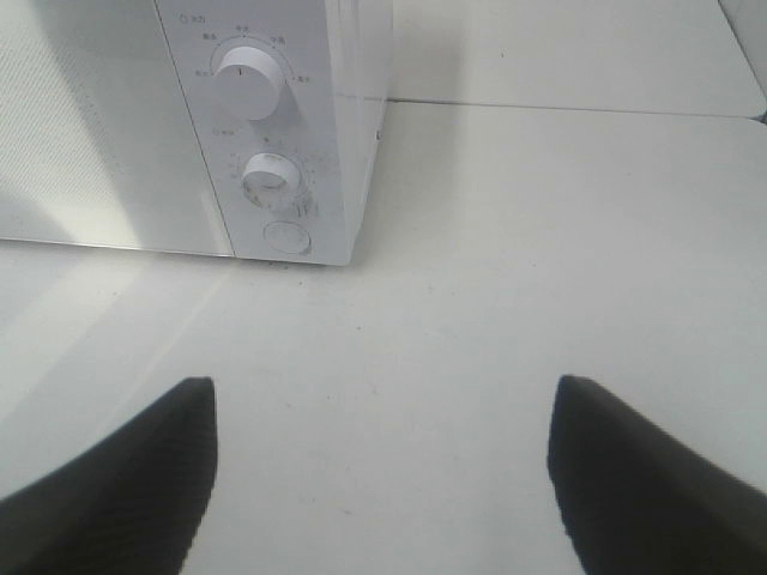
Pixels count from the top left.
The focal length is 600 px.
How much more forward travel do the fingers need to be level with the microwave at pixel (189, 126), in centimetres?
28.7
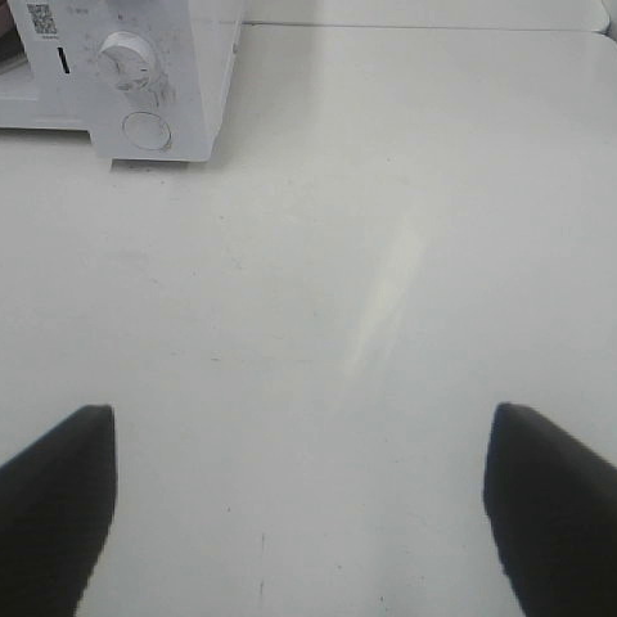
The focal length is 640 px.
How much more forward travel do the fingers need to be level with the microwave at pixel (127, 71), in centimetres?
36.2
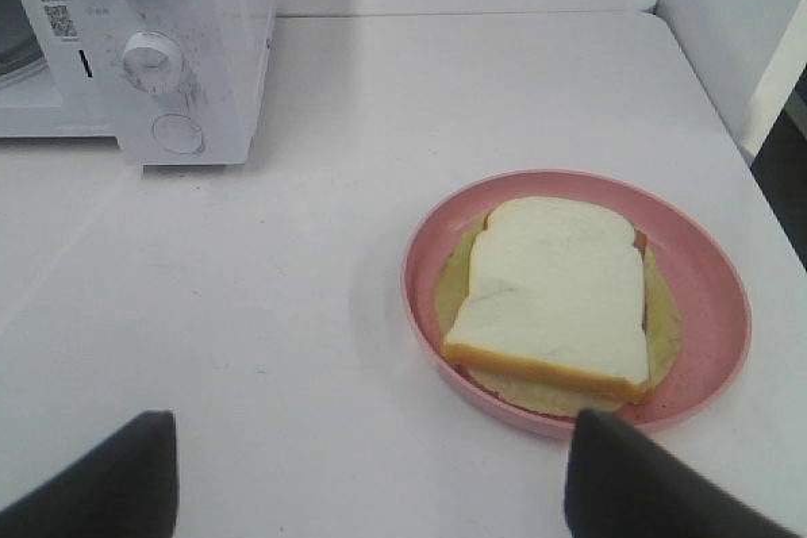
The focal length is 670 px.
How much more forward travel do the fingers need to be level with the button at pixel (177, 133), in centimetres?
40.3
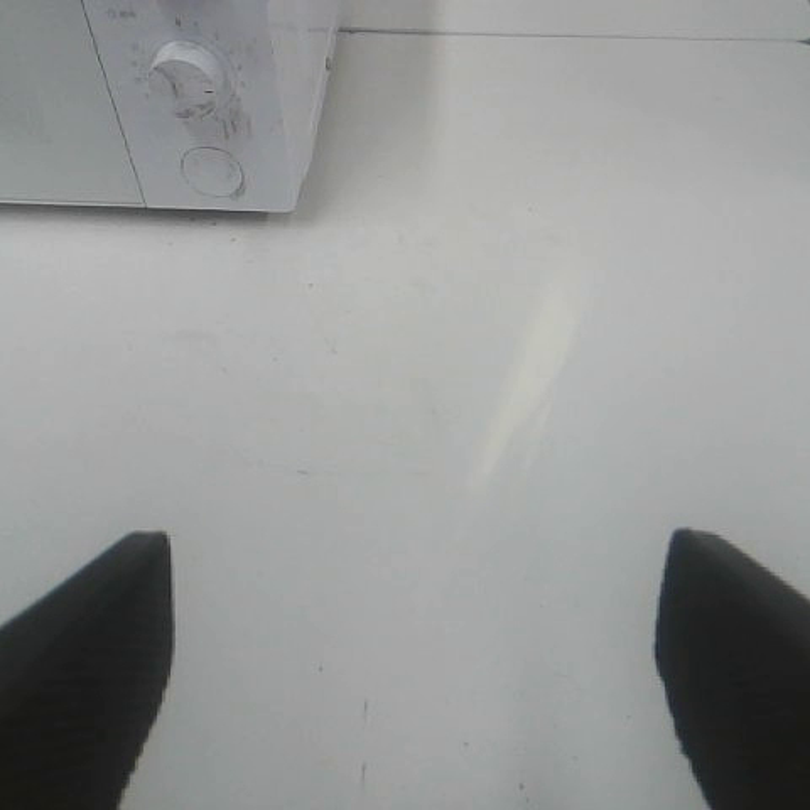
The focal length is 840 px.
How much more forward travel do the fingers need to be level with the microwave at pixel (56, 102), in centimetres?
38.9
